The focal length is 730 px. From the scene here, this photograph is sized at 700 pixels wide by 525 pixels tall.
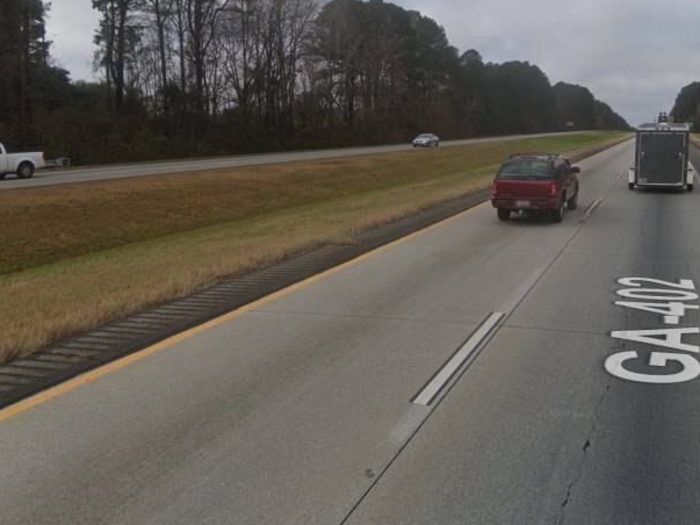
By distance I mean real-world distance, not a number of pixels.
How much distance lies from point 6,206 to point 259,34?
51.4 m

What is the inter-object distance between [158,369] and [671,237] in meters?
12.2

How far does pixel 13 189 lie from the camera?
2476cm

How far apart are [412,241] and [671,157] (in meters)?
15.6

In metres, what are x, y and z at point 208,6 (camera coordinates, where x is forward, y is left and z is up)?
(62.39, 12.00, 21.74)

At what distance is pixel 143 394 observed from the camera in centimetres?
617

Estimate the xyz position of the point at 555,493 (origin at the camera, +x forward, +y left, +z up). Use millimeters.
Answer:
(4359, -1231, -1379)

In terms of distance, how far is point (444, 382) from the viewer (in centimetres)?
640

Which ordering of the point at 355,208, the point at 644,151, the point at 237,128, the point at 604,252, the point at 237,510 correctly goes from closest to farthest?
the point at 237,510 < the point at 604,252 < the point at 355,208 < the point at 644,151 < the point at 237,128

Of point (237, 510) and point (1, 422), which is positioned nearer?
point (237, 510)

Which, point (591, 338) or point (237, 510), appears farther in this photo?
point (591, 338)

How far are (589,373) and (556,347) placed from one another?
84 centimetres

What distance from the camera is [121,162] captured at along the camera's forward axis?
163 ft

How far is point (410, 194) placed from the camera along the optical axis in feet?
83.7

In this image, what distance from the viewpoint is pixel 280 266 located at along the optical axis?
1248cm

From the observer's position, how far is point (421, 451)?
16.3 feet

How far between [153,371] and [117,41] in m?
61.1

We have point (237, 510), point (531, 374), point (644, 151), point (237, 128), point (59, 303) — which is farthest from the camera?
point (237, 128)

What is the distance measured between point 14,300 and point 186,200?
51.7ft

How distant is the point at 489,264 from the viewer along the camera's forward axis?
12317 mm

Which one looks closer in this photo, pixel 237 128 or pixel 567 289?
pixel 567 289

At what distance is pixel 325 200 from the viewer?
98.6 ft

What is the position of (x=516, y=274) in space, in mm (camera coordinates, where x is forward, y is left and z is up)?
(11389, -2600, -189)
